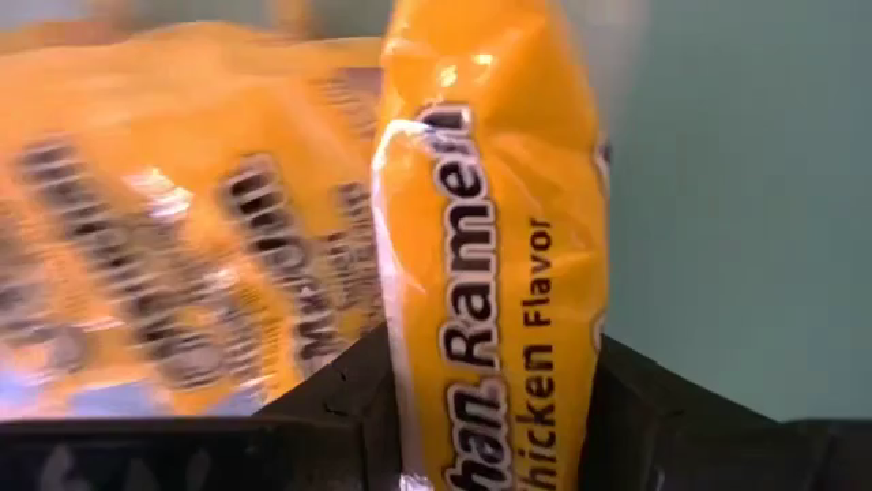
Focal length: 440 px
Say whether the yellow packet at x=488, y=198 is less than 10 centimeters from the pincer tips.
Yes
